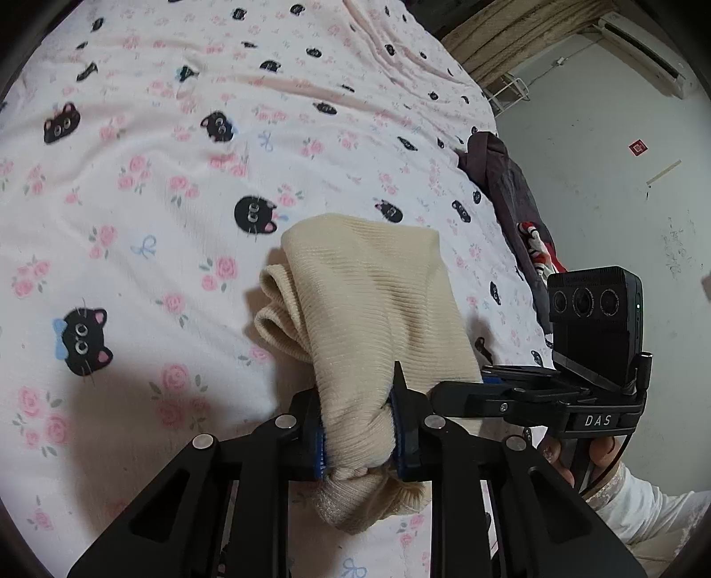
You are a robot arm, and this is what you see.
Question: Camera-to-bed at (133, 200) range? Use a full sentence.
Answer: The distance from the camera to the bed at (133, 200) is 10.7 cm.

Question: The bunched cream knit garment at (369, 303) or the spot at pixel (532, 501): which one is nearer the camera? Use a full sentence.
Answer: Of the bunched cream knit garment at (369, 303) and the spot at pixel (532, 501), the shallower in depth is the spot at pixel (532, 501).

Question: How far is the cat-print bedsheet at (156, 200) from where the picture was taken? Use a full sentence.
Answer: Relative to the camera, the cat-print bedsheet at (156, 200) sits at a depth of 11.5 cm.

Question: For this image, determine the depth of the spot at pixel (400, 459). Use a full sentence.
Answer: The spot at pixel (400, 459) appears at a camera distance of 6.6 cm.

Question: Find the depth of the spot at pixel (197, 388). Use a full sentence.
Answer: The z-distance from the camera to the spot at pixel (197, 388) is 9.2 cm.

Question: Tell me the distance between the camera and the spot at pixel (258, 272). Use a full sentence.
Answer: From the viewpoint of this photo, the spot at pixel (258, 272) is 13.4 cm away.

Question: Please report the distance between the lens and the spot at pixel (337, 116). Use a full sentence.
Answer: Seen from the camera, the spot at pixel (337, 116) lies at a depth of 26.1 cm.

